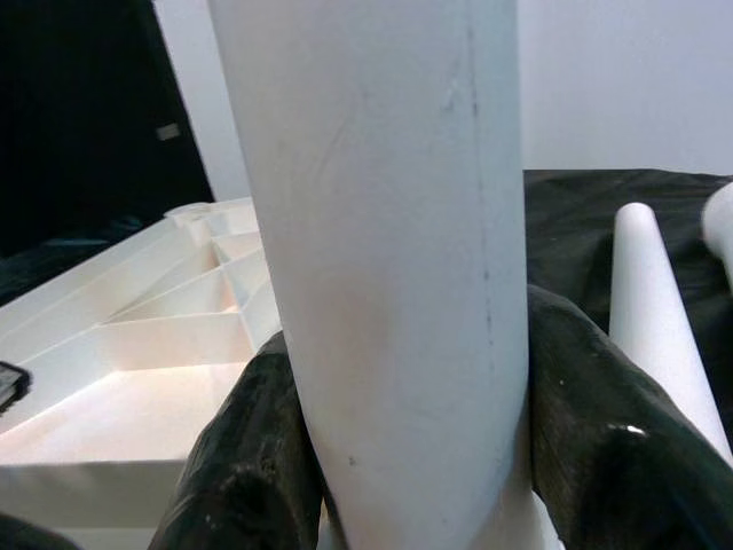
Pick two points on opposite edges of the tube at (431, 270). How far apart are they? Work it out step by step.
True span ≈ 3.3 cm
Opposite edges: (273, 283), (524, 263)
Apparent span = √((524 − 273)² + (283 − 263)²) = 252 px
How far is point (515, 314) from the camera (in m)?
0.063
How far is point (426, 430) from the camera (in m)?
0.060
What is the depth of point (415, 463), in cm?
6.2
